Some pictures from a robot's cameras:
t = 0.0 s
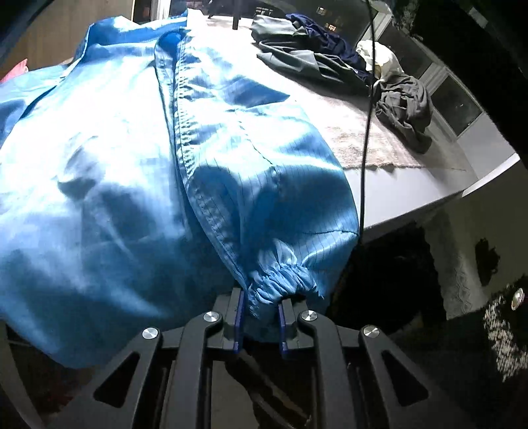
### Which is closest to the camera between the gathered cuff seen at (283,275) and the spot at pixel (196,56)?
Should be the gathered cuff seen at (283,275).

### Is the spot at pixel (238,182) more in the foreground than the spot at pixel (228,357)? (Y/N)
N.

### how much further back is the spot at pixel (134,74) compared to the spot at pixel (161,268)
I'd say 87 mm.

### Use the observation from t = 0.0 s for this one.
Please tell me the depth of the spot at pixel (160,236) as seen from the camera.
119 mm or so.

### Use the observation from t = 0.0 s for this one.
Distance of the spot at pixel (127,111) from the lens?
That's 168 mm.

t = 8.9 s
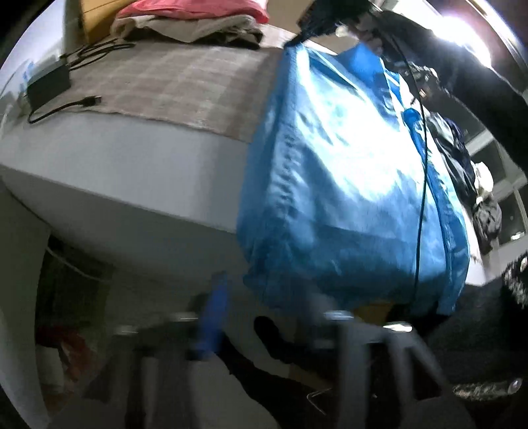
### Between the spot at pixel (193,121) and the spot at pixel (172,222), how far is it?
roughly 98 mm

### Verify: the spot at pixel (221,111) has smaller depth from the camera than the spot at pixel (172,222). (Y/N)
N.

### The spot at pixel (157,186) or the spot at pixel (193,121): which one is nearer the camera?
The spot at pixel (157,186), I think.

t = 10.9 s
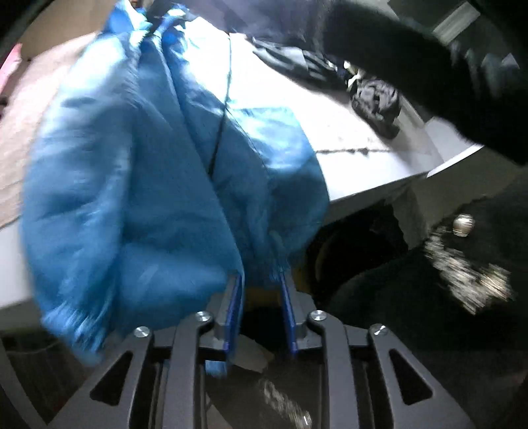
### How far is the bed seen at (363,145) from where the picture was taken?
Roughly 347 mm from the viewpoint.

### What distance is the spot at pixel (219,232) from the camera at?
141 mm.

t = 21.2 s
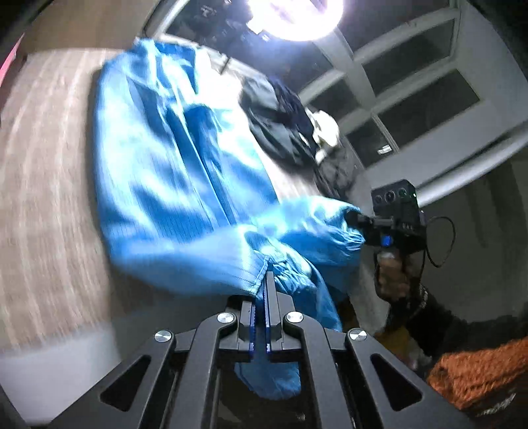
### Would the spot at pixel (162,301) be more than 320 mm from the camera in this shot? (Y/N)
N.

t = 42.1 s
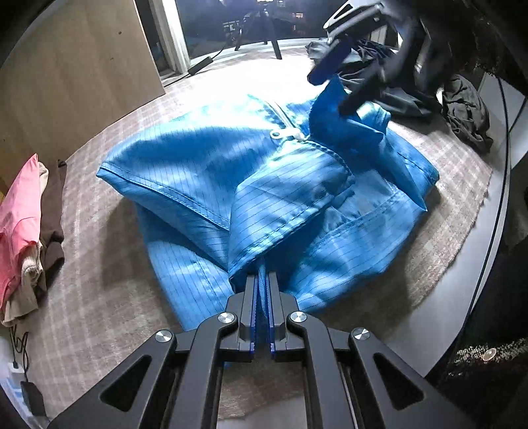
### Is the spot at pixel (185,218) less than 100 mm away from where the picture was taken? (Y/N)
N.

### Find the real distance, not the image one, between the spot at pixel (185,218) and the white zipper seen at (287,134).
Roughly 113 mm in a straight line.

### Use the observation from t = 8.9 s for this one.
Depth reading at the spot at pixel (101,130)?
133 mm.

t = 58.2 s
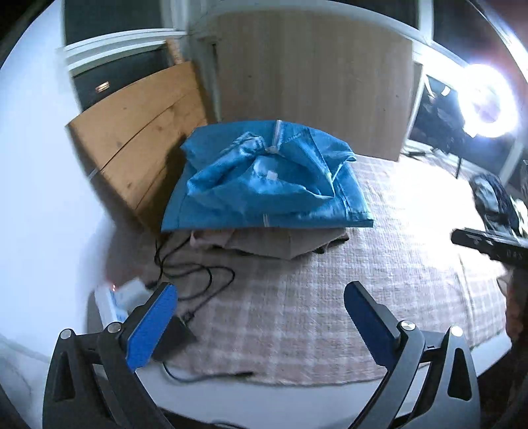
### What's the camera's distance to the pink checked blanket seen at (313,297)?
Around 263 mm.

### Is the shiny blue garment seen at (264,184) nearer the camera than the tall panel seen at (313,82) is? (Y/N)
Y.

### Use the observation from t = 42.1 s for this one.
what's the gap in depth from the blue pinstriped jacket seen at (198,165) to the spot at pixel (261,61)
Looks like 258 mm.

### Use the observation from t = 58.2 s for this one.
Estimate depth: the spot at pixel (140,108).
It's 254 mm away.

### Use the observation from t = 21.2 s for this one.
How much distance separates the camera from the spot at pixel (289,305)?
91 mm from the camera.

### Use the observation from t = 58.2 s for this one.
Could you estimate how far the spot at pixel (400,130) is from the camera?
Somewhere near 414 mm.

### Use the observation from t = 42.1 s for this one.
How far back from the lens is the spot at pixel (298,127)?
It's 178 mm away.

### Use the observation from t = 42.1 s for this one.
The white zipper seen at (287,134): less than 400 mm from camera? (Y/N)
Y.

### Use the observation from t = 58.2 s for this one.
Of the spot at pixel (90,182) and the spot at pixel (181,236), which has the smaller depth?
The nearer one is the spot at pixel (90,182).

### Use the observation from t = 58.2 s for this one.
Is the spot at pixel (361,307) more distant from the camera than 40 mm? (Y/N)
Y.

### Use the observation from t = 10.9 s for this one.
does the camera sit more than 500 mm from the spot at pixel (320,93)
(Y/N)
N.

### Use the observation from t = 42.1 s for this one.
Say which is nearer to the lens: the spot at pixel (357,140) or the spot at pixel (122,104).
The spot at pixel (357,140) is closer to the camera.

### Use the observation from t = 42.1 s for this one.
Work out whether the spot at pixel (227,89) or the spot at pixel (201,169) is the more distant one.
The spot at pixel (227,89) is further.

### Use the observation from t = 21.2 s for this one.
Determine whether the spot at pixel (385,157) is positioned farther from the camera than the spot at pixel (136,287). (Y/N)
Y.

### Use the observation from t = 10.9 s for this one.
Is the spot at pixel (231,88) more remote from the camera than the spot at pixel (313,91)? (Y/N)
N.

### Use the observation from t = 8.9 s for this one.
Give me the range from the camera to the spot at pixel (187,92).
It's about 178 mm away.

